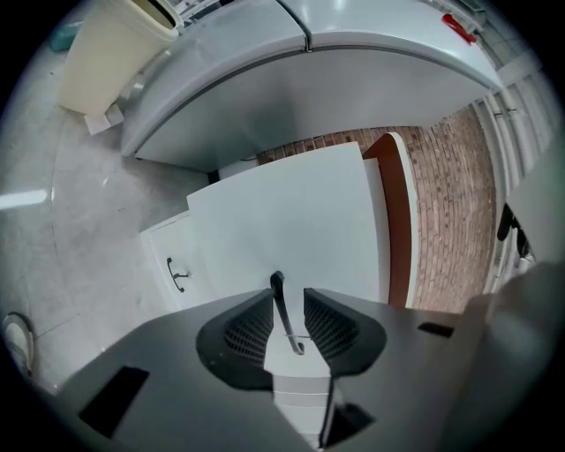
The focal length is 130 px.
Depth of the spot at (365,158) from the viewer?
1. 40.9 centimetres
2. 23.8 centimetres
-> 2.
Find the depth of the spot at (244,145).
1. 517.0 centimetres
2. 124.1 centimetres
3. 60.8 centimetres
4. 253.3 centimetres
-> 3.
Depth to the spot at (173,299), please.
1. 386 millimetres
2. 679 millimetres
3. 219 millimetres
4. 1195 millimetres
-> 1.
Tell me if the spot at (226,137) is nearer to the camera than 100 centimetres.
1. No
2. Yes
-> 2.
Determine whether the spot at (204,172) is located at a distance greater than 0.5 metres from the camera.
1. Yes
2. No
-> 1.
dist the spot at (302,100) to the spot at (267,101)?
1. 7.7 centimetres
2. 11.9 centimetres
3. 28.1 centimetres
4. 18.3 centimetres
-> 2.
